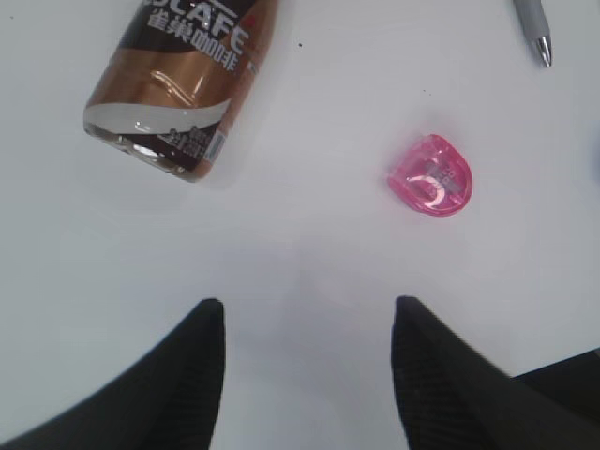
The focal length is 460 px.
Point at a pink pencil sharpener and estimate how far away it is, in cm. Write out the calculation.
Position in the image: (431, 175)
Edge pixels: (406, 151), (460, 209)
Apparent size = sqrt((460 - 406)^2 + (209 - 151)^2) = 79 px
Physical size ≈ 4.2 cm
Depth = focal length * physical size / apparent size = 460 * 4.2 / 79 = 24.5 cm
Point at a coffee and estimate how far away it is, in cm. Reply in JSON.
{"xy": [183, 80], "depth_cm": 18.3}
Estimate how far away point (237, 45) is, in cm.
19.2
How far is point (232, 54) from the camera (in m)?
0.19
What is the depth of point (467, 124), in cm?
25.7
